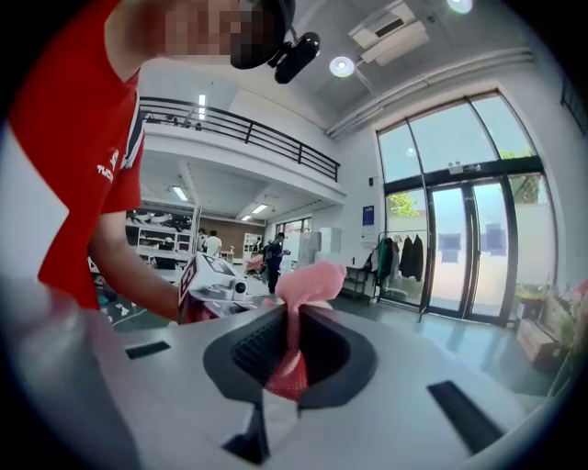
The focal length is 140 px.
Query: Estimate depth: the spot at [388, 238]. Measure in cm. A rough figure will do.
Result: Around 228cm.
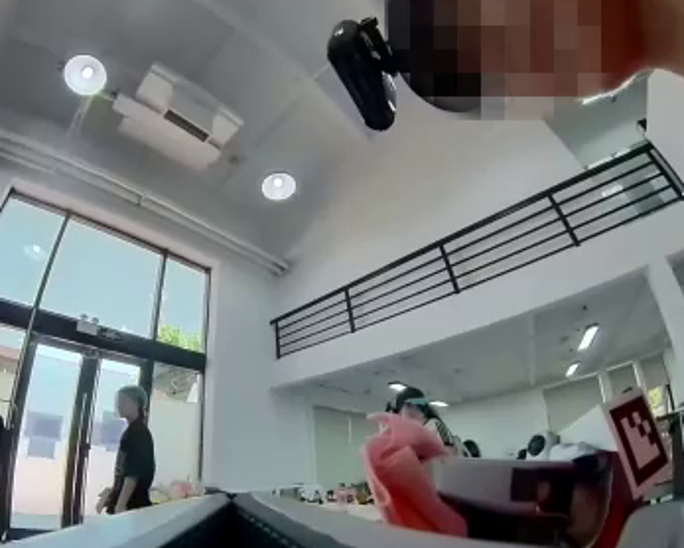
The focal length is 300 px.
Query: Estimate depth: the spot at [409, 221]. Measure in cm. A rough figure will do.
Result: Around 453cm.
